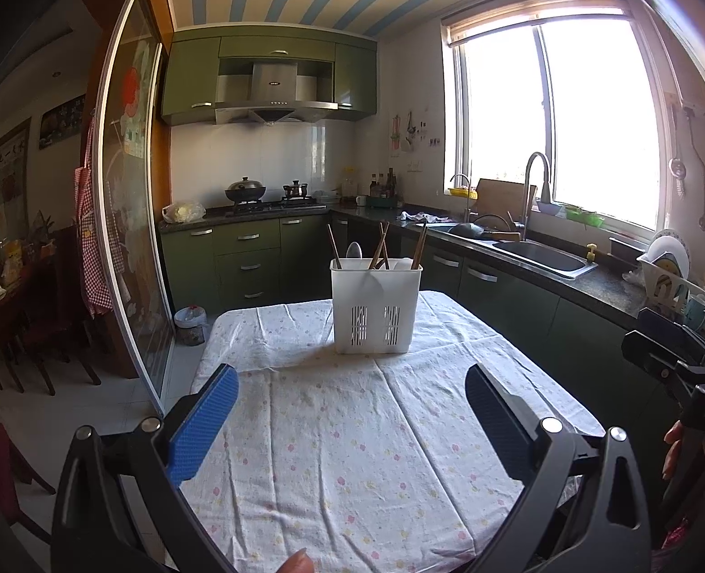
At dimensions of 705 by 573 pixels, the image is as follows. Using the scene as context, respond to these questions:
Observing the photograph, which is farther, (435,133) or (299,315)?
(435,133)

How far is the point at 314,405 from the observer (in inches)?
14.07

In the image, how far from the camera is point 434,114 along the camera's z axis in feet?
5.203

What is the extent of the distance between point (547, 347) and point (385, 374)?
0.579 m

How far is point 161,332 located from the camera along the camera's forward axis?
1394 mm

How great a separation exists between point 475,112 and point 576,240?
1.048 metres

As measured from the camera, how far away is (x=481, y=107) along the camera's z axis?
4.425 feet

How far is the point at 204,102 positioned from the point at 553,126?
2.228 metres

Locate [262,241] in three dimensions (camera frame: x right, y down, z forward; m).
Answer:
(-0.637, -0.321, 1.872)

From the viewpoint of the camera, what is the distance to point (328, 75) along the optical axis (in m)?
1.825

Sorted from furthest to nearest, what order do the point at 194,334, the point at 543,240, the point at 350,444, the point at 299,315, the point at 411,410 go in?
1. the point at 194,334
2. the point at 543,240
3. the point at 299,315
4. the point at 411,410
5. the point at 350,444

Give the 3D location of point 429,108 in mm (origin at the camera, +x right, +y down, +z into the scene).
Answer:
(544, -1257, 1610)

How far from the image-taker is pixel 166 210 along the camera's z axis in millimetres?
1554

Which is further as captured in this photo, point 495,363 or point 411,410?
point 495,363

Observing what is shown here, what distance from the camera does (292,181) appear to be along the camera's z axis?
2.338 metres

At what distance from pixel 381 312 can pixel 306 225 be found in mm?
1651

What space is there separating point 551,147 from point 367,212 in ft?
4.072

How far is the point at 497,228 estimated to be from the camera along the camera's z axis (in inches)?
48.85

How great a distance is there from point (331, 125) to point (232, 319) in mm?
2352

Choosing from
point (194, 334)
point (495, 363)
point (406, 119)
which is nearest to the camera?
point (495, 363)

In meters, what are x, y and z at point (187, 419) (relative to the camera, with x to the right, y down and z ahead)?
(-0.053, 0.043, 0.070)

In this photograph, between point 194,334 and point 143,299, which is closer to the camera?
point 143,299

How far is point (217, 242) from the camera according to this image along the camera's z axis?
67.70 inches
